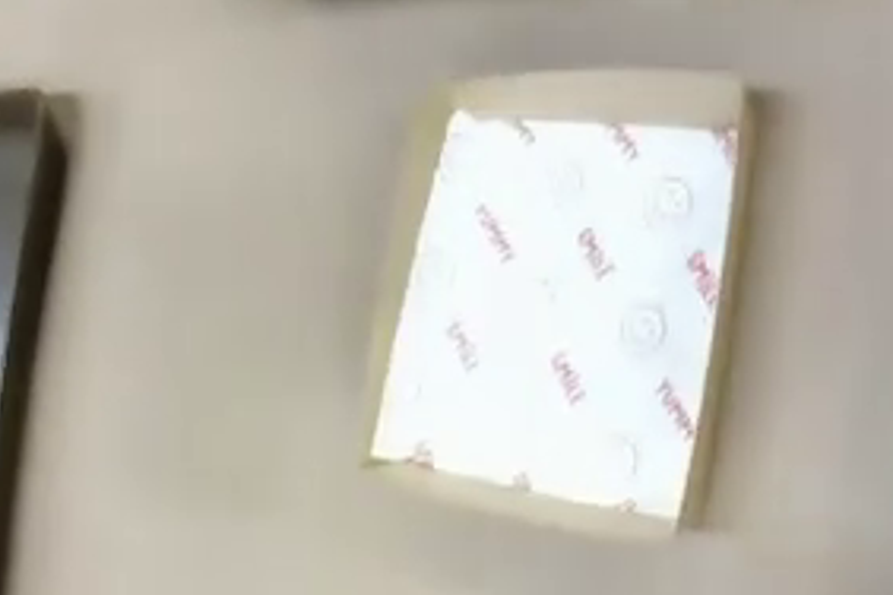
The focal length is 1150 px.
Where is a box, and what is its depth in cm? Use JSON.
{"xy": [568, 308], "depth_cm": 39.8}
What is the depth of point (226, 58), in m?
0.52
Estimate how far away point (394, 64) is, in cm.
45.9
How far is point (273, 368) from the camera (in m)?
0.48
